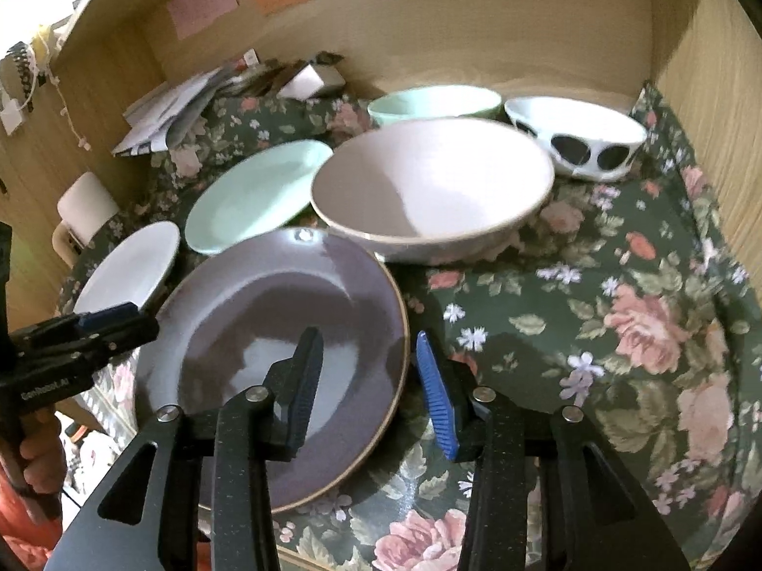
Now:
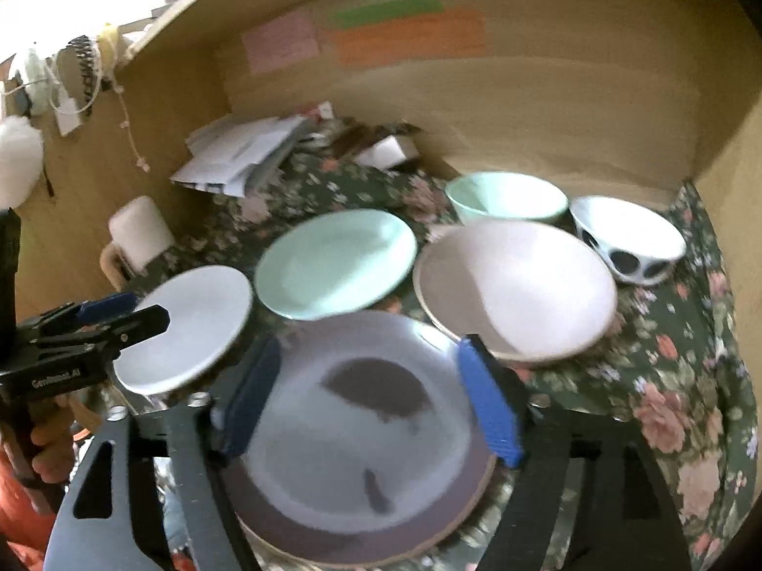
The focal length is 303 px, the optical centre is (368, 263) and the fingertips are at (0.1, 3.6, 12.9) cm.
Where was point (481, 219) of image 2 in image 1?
[396, 122]
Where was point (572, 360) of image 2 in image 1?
[512, 255]
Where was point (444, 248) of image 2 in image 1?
[351, 153]
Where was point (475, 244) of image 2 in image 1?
[388, 146]
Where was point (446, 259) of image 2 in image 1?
[354, 164]
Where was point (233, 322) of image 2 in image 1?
[160, 270]
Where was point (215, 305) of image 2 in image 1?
[148, 260]
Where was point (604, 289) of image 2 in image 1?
[540, 169]
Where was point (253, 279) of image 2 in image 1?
[183, 227]
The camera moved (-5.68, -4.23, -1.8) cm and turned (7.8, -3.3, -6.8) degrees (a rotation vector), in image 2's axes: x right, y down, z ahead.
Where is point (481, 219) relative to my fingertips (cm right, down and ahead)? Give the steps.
In image 1: (396, 122)
Lens distortion: small
With the camera's turn undone = (396, 122) rotated by (-7.8, 3.3, 6.8) degrees = (425, 174)
Shift in x = 425 - 481 = -56 px
Pixels from centre = 425 - 368 = 57 px
Depth = (focal length * move right - pixels from centre * move ahead) / shift = (303 * (-5.68) - 57 * (-1.8)) / (-56) = (-1721.04 - (-102.6)) / (-56) = -1618.44 / (-56) = 28.9 cm
Right of the camera ≈ 11.5 cm
Down from the camera ≈ -4.5 cm
Offset = (right, down, depth) - fingertips = (11.5, -4.5, 28.9) - (0.1, 3.6, 12.9) = (11.4, -8.1, 16.0) cm
Between the fingers? no
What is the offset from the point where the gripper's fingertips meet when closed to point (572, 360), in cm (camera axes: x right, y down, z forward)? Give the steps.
In image 1: (512, 255)
Lens distortion: too large to triangulate
Depth ≈ 18.9 cm
Right of the camera ≈ 15.9 cm
Down from the camera ≈ 7.5 cm
Offset = (right, down, depth) - fingertips = (15.9, 7.5, 18.9) - (0.1, 3.6, 12.9) = (15.8, 3.9, 6.0) cm
Between the fingers? no
